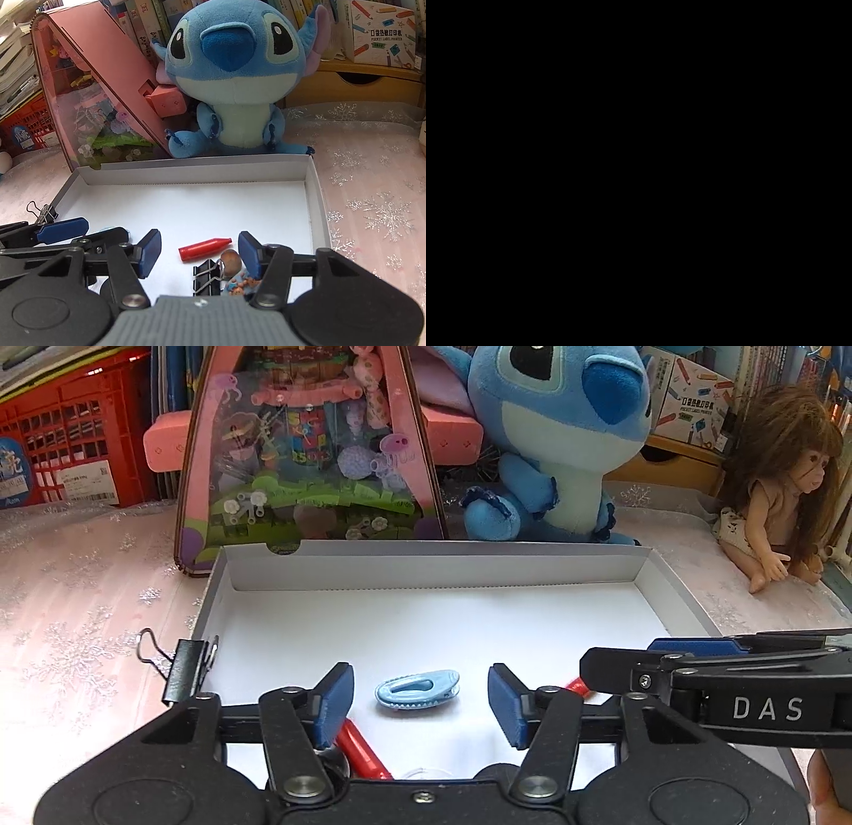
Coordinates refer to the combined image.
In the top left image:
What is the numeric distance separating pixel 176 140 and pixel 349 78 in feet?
0.836

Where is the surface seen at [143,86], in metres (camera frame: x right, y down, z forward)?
(-0.084, -0.107, 0.260)

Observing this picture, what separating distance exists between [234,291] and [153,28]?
350 millimetres

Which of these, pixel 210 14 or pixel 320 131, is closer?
pixel 210 14

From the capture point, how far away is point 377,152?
0.757 feet

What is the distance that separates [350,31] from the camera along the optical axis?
8.85 inches

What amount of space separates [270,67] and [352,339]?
0.652 feet

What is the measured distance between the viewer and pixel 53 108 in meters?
0.236

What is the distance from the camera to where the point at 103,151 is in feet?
0.935

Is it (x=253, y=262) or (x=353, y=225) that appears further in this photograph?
(x=353, y=225)

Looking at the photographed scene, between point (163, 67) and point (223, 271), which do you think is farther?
point (163, 67)

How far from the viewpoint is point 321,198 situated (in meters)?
0.167

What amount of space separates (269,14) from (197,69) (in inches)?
3.46

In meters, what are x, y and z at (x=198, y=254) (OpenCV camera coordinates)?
(-0.012, 0.067, 0.183)

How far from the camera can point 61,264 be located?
0.070m

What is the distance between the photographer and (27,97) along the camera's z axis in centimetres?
29.5

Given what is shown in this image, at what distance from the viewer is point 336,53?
0.851ft
